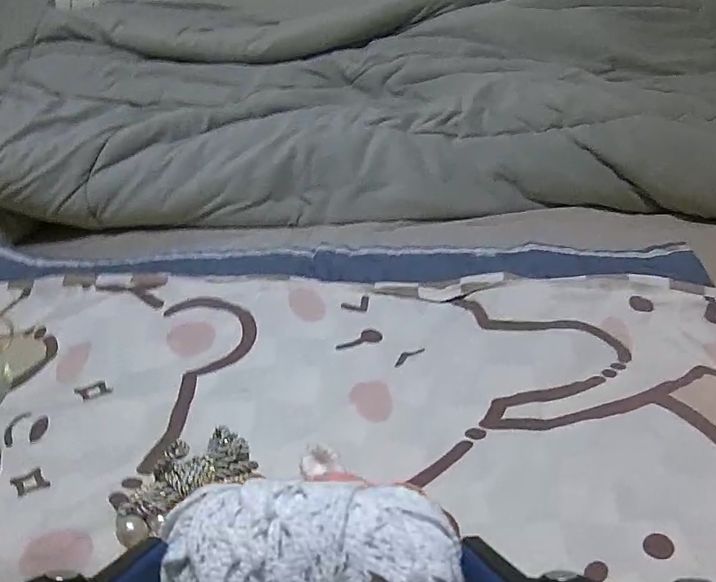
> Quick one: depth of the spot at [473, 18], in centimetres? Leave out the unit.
94.4
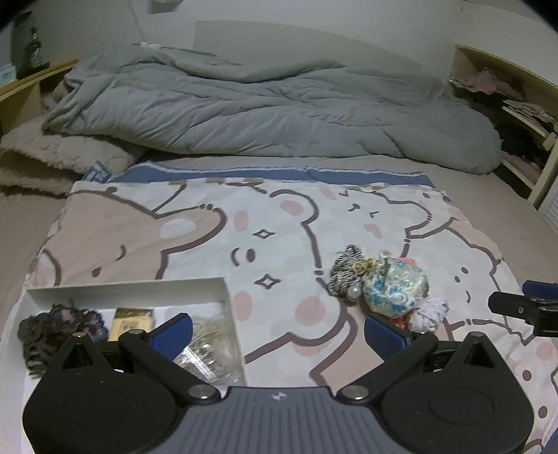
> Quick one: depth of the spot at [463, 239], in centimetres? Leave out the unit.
50.6
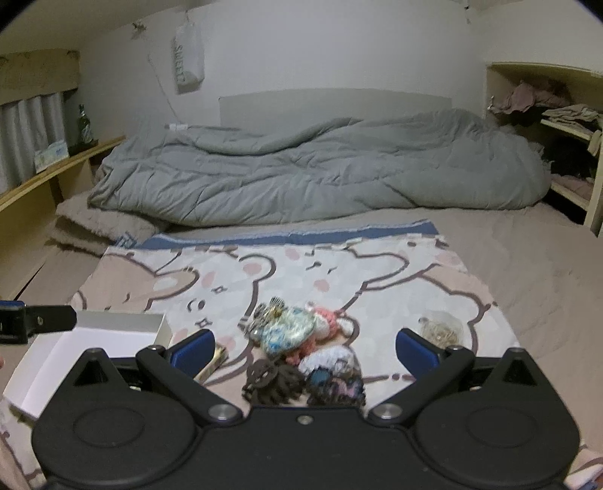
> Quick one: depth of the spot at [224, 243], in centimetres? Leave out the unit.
73.7
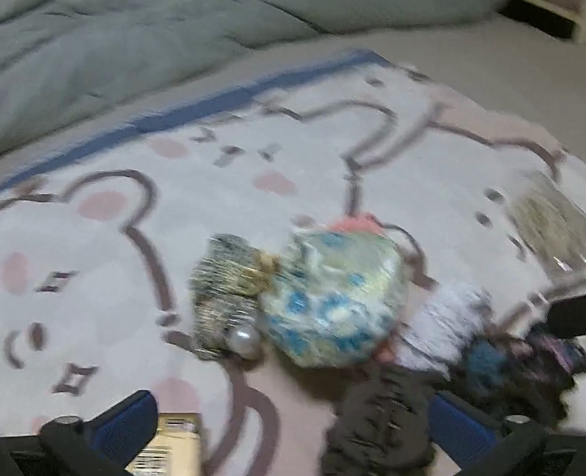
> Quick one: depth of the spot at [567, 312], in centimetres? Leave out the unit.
16.2
